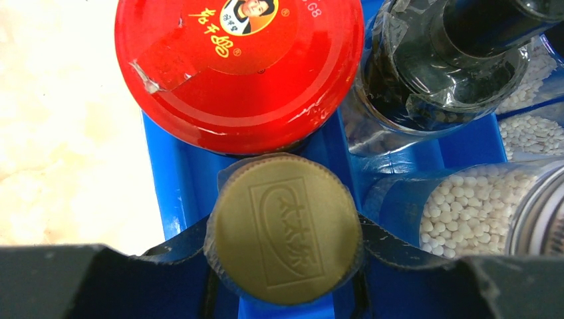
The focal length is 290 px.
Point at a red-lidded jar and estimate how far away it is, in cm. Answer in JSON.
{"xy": [239, 90], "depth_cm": 7.2}
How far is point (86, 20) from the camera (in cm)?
21.7
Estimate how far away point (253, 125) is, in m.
0.072
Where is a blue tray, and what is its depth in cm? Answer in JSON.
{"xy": [187, 166], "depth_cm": 13.1}
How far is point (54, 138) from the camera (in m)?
0.209
